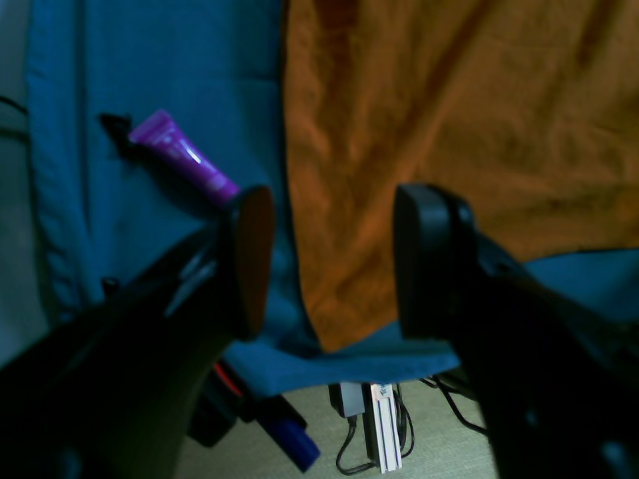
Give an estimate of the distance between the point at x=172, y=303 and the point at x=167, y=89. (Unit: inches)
7.5 in
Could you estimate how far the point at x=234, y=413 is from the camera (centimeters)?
17.5 cm
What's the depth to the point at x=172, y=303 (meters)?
0.072 m
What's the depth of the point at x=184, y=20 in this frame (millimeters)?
227 mm
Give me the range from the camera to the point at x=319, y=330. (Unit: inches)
8.8 in
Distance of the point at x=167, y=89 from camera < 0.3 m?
yep
